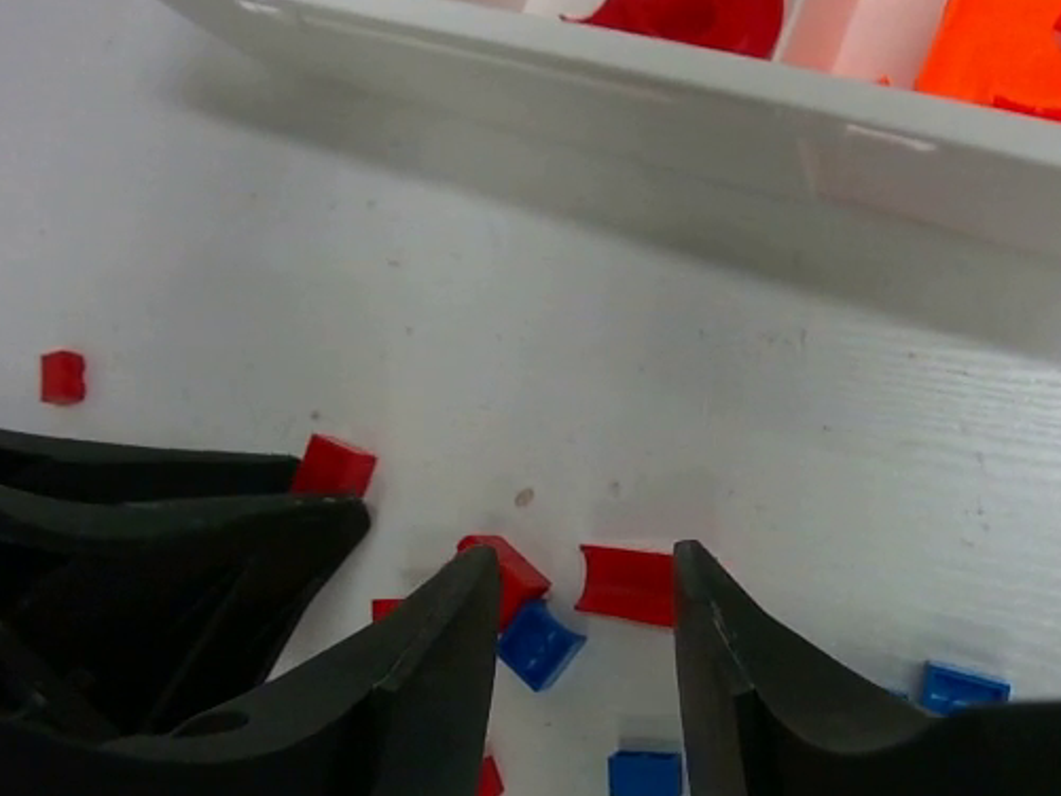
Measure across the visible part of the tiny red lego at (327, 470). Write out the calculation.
Physical size ≈ 1.9 cm
Endpoints: (302, 461), (367, 484)
Size in pixels = √((367 - 302)² + (484 - 461)²) = 69 px
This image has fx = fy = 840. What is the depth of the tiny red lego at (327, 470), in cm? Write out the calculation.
Distance from the camera = focal length × physical size / size in pixels = 840 × 1.9 / 69 = 23.1 cm
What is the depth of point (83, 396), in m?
0.27
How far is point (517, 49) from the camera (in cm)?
15.8
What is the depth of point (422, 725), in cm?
9.1
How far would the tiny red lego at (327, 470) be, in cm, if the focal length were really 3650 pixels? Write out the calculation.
Distance from the camera = focal length × physical size / size in pixels = 3650 × 1.9 / 69 = 100.5 cm
